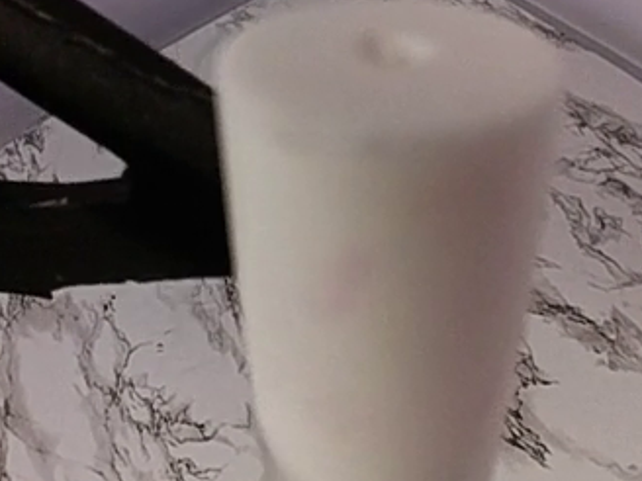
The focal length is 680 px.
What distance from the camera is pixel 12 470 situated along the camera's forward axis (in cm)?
44.1

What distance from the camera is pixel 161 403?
0.46 meters

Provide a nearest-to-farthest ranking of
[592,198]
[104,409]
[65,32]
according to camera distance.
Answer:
[65,32], [104,409], [592,198]

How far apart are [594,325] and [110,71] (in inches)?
17.17

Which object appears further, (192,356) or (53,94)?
(192,356)

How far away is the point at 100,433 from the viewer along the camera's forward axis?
45.1 centimetres

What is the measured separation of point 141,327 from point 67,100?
45.1 cm

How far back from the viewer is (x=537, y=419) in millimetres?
409

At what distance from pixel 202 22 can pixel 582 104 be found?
0.46m

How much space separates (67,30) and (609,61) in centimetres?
61.7

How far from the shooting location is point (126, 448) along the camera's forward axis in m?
0.44

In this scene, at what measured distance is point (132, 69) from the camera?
0.203 ft

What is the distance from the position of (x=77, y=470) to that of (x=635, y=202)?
0.46m

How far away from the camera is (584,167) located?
51.5 cm

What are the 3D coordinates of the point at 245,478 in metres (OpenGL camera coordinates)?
(-0.049, -0.154, -0.419)

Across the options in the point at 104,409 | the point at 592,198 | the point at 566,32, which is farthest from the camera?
the point at 566,32

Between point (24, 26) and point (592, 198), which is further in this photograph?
point (592, 198)

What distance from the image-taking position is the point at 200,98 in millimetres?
62

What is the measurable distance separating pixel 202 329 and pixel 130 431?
0.09 metres

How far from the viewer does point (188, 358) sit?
1.561 feet

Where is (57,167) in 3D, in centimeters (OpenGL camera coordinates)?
(-25.4, 6.6, -61.6)

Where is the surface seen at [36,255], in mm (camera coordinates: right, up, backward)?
(-37, -2, -83)
